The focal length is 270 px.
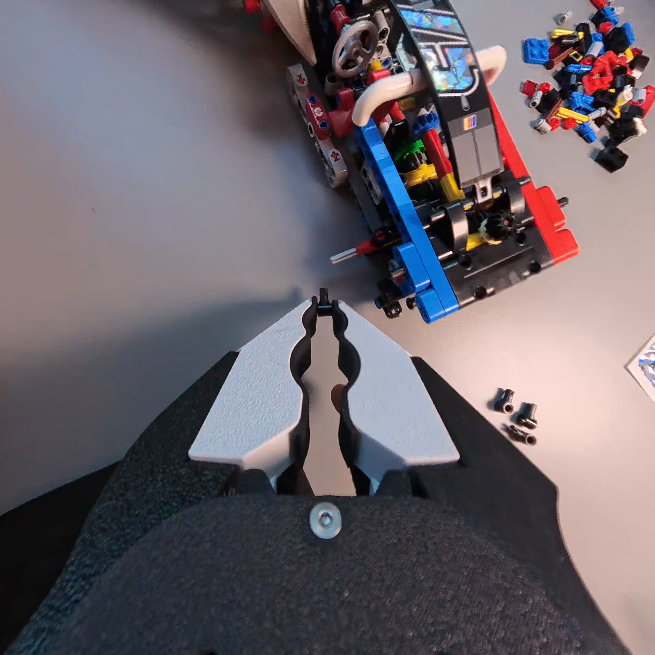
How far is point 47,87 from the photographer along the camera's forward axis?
0.514 feet

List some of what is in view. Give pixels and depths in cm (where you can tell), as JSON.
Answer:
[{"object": "small black pin", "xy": [322, 300]}, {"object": "lego car", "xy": [436, 166], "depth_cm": 13.2}, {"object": "grey bench", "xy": [142, 177], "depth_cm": 16.0}]

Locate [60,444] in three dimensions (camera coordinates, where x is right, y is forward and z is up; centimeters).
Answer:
(-14.1, 14.5, -6.2)

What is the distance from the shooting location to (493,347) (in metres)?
0.181

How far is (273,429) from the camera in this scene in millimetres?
70

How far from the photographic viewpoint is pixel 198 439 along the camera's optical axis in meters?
0.067

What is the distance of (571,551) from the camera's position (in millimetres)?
177

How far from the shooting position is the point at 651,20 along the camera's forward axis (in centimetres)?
21.7

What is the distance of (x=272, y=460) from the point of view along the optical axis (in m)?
0.068

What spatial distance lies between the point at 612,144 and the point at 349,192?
0.641 ft

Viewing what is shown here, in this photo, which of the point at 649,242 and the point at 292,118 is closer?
the point at 292,118

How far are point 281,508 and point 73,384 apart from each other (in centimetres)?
16.0

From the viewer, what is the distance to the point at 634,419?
0.190 m

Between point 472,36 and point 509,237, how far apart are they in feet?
0.587

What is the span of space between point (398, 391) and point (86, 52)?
0.255m

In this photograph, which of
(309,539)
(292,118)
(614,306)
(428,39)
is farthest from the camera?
(614,306)

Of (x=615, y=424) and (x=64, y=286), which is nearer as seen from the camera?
(x=64, y=286)

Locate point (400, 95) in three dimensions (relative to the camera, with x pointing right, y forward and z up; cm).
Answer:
(3.2, 11.9, 10.1)
